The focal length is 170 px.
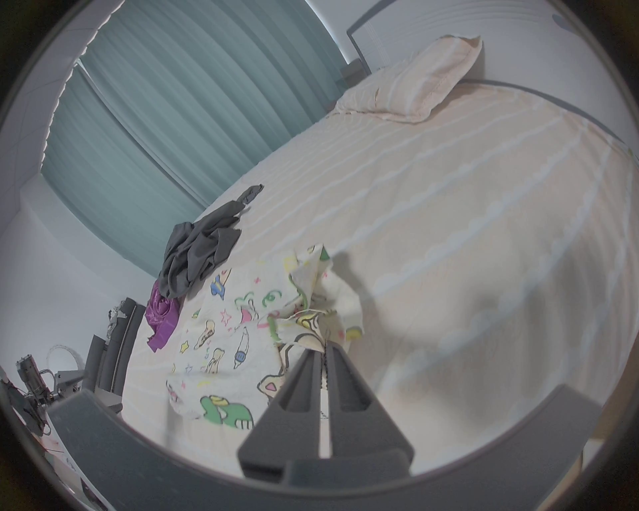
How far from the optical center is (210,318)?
0.21 metres

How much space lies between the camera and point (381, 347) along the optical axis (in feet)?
0.42

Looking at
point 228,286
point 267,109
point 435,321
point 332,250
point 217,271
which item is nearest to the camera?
point 435,321

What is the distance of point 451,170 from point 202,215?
1493mm

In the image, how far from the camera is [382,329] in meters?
0.14

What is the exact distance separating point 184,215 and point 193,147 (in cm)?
70.4

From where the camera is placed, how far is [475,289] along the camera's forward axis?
0.365ft

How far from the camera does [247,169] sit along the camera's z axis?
1.36m

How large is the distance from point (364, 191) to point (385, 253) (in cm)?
12.7

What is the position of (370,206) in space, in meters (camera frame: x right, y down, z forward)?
(0.072, -0.069, 0.233)

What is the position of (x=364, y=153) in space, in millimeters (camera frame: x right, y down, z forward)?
(98, -220, 332)

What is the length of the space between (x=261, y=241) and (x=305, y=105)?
141.9 cm

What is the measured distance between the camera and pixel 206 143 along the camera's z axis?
3.649 feet

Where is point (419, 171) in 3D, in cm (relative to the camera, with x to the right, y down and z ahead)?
(14.9, -12.5, 21.8)

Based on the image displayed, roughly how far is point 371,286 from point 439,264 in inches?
2.73

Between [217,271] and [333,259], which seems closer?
[333,259]

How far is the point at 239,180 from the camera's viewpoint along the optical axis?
1.08 m

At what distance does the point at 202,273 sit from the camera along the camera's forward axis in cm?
40.2

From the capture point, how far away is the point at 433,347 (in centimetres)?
10.8

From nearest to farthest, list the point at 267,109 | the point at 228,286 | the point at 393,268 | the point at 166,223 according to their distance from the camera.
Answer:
the point at 393,268
the point at 228,286
the point at 267,109
the point at 166,223

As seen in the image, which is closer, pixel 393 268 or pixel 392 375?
pixel 392 375

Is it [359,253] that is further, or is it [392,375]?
[359,253]

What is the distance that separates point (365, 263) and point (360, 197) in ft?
0.40
